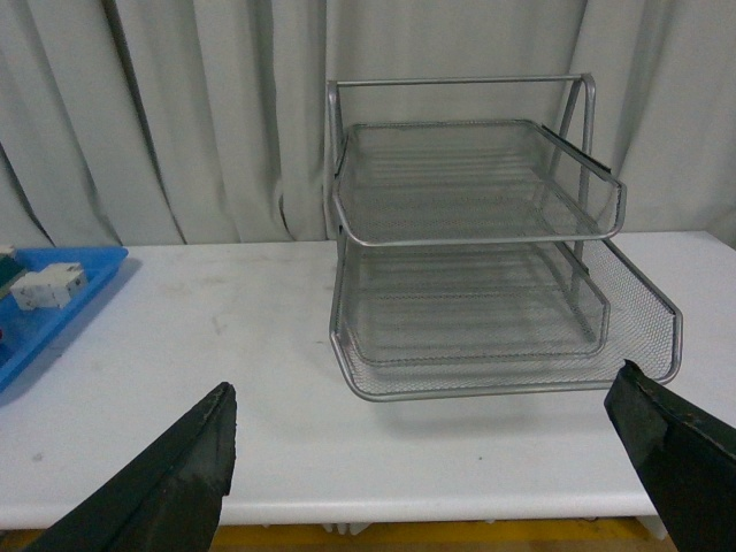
From the camera's viewpoint, the closer of pixel (477,173) and pixel (362,28) is pixel (362,28).
A string stretched from pixel (620,183) to pixel (304,312) would measure 0.378 metres.
Between pixel (304,312) and pixel (620,183), the one that comes first in depth is pixel (620,183).
The distance of pixel (115,167) from pixel (156,384) is about 0.364 metres.
